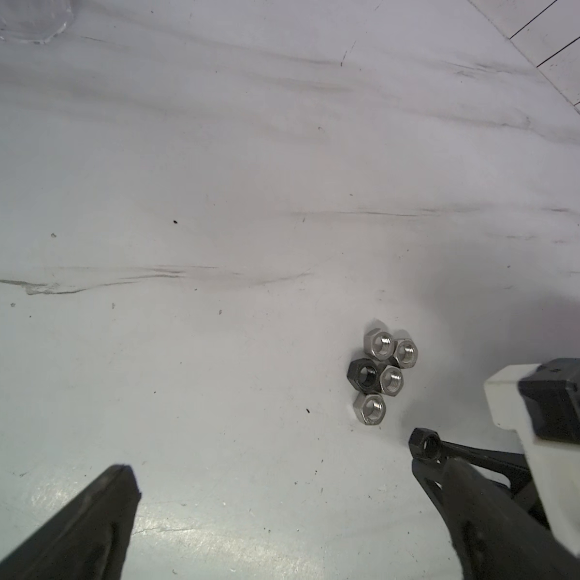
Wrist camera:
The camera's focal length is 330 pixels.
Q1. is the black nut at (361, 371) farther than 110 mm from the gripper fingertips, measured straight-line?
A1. Yes.

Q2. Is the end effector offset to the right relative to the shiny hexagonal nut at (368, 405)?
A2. No.

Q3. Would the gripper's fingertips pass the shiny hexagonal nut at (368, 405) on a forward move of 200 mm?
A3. Yes.

